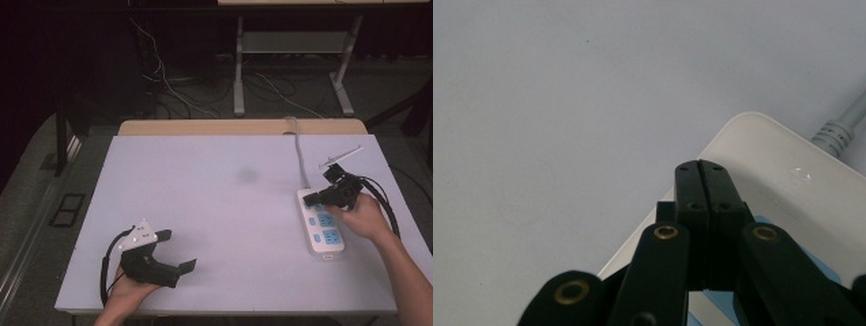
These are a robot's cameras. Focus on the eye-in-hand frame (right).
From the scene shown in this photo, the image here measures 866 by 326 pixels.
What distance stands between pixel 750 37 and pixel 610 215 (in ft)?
0.386

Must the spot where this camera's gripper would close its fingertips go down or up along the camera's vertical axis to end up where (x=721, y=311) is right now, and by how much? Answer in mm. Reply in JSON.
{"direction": "down", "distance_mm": 39}

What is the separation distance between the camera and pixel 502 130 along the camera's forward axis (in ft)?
0.626

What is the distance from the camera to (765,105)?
0.456 ft

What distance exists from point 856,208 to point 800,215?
0.058ft

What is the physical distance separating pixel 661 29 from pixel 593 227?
0.119m

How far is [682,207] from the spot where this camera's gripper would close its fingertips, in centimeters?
3.6

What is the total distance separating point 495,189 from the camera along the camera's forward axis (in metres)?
0.179

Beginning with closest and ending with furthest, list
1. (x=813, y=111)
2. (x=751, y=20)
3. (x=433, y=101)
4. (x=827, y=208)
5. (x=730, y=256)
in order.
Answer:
(x=730, y=256) → (x=827, y=208) → (x=813, y=111) → (x=751, y=20) → (x=433, y=101)

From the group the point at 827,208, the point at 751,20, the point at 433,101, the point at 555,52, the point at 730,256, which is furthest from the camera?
the point at 433,101

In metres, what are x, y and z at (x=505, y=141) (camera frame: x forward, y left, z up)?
(0.187, 0.089, 0.013)

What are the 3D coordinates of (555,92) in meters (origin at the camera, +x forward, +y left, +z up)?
(0.185, 0.058, 0.043)

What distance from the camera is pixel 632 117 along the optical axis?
0.532 ft

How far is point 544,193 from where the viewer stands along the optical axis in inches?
6.58

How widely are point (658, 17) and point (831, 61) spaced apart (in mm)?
99

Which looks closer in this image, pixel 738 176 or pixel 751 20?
pixel 738 176

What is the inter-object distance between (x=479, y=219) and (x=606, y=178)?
83 mm

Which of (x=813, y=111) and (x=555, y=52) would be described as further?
(x=555, y=52)

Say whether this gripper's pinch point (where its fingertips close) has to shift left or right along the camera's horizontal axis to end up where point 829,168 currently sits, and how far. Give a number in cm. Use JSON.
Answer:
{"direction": "right", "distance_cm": 4.7}

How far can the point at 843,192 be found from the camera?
0.095 metres

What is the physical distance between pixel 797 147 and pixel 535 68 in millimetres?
169

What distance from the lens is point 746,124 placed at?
0.370ft

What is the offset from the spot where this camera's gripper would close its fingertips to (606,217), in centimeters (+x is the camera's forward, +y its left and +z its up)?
(3.9, 3.7, -1.9)

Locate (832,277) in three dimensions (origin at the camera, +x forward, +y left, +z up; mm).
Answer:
(89, -58, -36)

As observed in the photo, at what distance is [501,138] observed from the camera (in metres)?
0.190

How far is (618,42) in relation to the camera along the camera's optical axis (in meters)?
0.180
